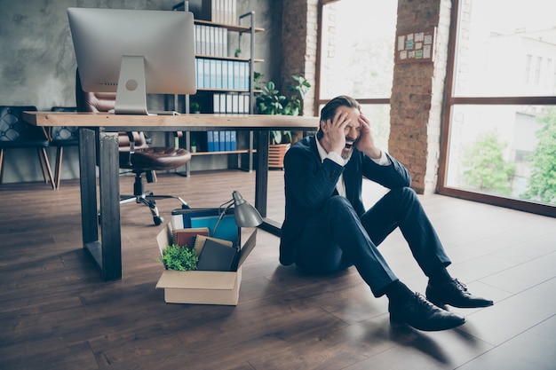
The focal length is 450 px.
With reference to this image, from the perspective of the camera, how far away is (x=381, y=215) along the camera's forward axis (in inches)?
74.4

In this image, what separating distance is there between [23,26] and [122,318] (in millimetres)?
3878

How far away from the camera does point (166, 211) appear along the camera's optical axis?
3449mm

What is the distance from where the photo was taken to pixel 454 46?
4.21 m

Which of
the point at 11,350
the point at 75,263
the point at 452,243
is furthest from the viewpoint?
the point at 452,243

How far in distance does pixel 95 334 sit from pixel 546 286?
1.98 m

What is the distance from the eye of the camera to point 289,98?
6.12m

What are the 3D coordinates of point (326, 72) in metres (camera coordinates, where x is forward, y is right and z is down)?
(6.03, 0.64, -1.50)

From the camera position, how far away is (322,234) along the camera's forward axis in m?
1.83

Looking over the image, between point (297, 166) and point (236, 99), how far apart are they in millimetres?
3688

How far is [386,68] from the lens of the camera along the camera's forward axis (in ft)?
16.6

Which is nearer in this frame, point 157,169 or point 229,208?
point 229,208

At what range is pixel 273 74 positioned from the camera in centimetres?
623

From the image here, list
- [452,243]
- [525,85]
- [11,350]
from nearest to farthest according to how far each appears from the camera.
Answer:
[11,350], [452,243], [525,85]

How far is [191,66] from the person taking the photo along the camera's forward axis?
6.92 ft

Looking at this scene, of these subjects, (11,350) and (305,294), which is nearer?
(11,350)

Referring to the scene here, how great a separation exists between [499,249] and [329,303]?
1.37 metres

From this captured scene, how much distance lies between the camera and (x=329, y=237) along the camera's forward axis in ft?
5.99

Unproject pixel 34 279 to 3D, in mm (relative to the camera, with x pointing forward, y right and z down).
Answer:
(2074, -1115, 430)

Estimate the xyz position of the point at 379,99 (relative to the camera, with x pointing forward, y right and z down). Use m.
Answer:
(5.06, 1.13, -0.95)

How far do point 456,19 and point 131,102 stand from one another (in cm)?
333

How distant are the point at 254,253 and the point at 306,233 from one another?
27.3 inches

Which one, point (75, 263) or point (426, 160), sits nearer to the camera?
point (75, 263)
